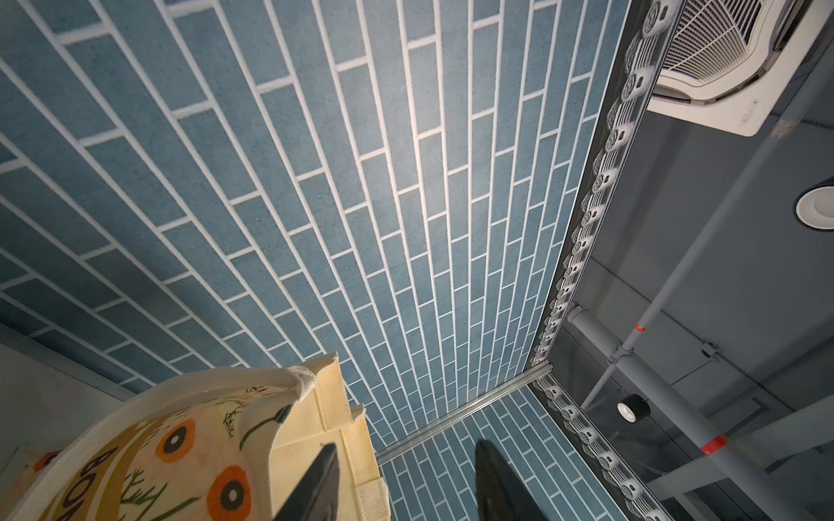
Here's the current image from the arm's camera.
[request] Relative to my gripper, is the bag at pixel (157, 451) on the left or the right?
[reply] Left.
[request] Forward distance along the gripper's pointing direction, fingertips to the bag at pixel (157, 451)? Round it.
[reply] Around 6 cm.
